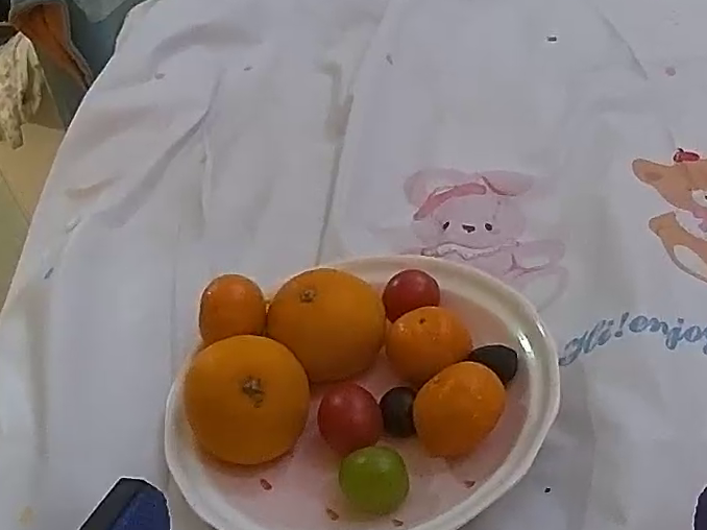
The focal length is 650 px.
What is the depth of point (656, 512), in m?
0.24
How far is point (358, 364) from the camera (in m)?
0.33
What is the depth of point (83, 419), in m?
0.31
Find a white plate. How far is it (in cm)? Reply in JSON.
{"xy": [286, 508], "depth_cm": 28.4}
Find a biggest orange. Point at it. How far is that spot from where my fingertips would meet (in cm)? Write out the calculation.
Where the fingertips would meet: at (438, 479), depth ≈ 12.9 cm
Biggest orange: at (245, 386), depth ≈ 28.0 cm
Ahead = object depth - fingertip depth = 28.0 - 12.9 = 15.1 cm
Right of the fingertips ≈ -8.5 cm
Down from the fingertips ≈ 0.1 cm
Distance = sqrt(ahead^2 + right^2 + down^2) = sqrt(15.1^2 + (-8.5)^2 + 0.1^2) = 17.3 cm
